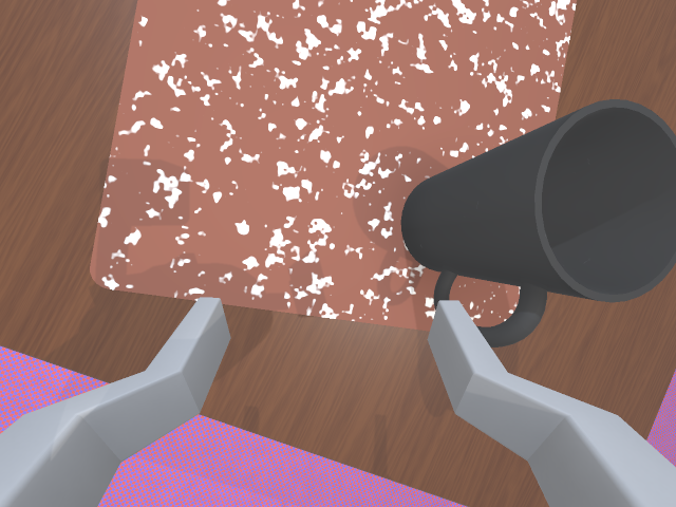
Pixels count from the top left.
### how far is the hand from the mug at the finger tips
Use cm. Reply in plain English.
Estimated at 15.3 centimeters.

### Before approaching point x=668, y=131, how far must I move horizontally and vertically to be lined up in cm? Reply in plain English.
Shift 13.3 centimeters right and 5.9 centimeters up.

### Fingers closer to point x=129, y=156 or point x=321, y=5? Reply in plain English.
Closer one's point x=129, y=156.

